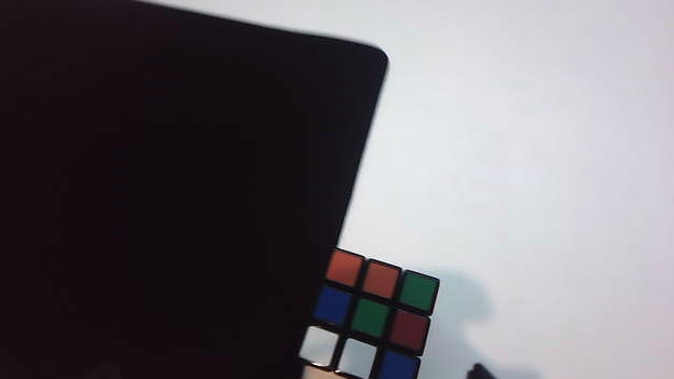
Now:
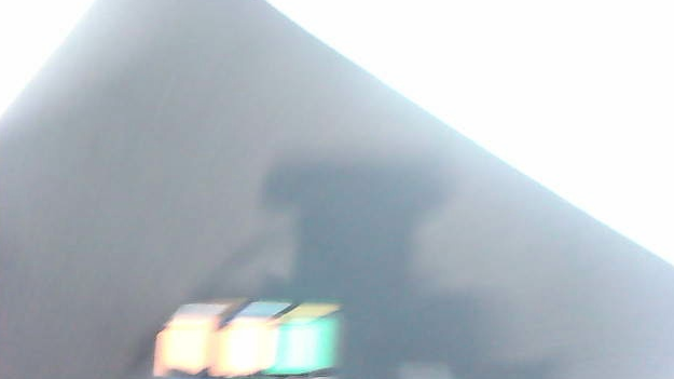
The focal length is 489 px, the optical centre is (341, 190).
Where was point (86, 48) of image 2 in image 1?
out of view
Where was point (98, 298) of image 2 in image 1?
out of view
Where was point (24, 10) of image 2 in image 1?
out of view
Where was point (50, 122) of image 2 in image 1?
out of view
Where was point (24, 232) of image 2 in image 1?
out of view
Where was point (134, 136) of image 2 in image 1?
out of view
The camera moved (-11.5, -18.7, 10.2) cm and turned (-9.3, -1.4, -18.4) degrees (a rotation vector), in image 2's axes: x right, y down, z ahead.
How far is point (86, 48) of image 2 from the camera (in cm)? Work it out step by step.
In image 1: out of view, so can't triangulate
Estimated depth ≈ 24.3 cm
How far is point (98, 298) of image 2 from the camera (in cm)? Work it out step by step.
In image 1: out of view, so can't triangulate
Estimated depth ≈ 22.7 cm
